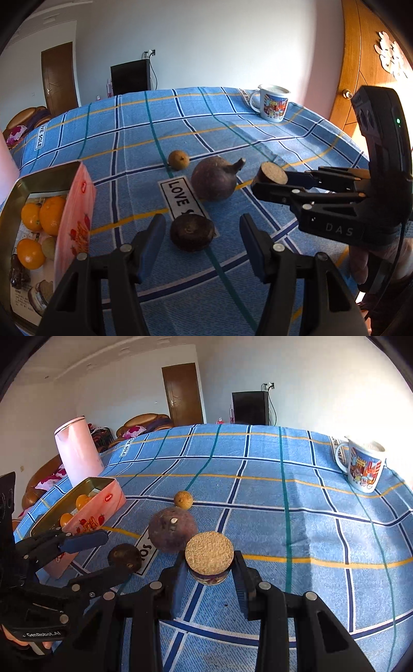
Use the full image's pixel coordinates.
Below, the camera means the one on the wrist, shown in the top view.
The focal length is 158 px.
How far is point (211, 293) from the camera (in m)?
0.100
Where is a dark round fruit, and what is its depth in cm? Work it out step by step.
Pixel: (192, 235)
Opposite edges: (170, 226), (212, 238)
Size in pixels = √((212 - 170)² + (238 - 226)²) = 44 px
Real size ≈ 3.6 cm
Distance from the camera = focal length · real size / size in pixels = 158 · 3.6 / 44 = 12.9 cm
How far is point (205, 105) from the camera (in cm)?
38.7
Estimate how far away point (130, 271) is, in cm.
6.0
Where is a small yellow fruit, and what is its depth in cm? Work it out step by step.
Pixel: (179, 160)
Opposite edges: (176, 149), (181, 169)
Size in pixels = √((181 - 176)² + (169 - 149)²) = 21 px
Real size ≈ 2.7 cm
Distance from the camera = focal length · real size / size in pixels = 158 · 2.7 / 21 = 20.3 cm
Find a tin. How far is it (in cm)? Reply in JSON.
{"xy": [74, 207], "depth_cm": 11.0}
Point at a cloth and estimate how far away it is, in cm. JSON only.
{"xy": [258, 145], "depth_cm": 27.4}
